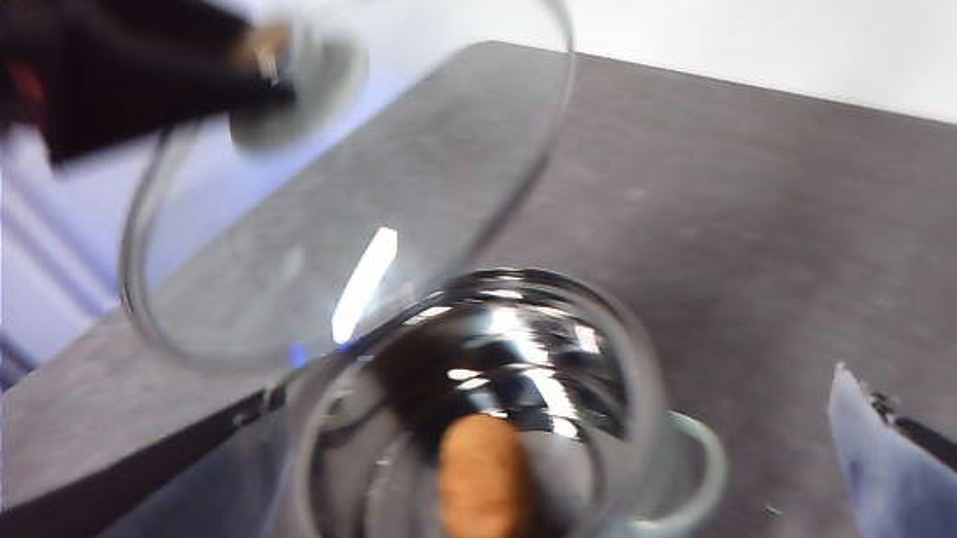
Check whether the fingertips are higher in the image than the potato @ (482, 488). yes
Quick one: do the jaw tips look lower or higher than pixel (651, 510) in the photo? higher
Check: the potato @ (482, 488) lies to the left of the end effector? yes
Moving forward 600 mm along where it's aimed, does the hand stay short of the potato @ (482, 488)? no
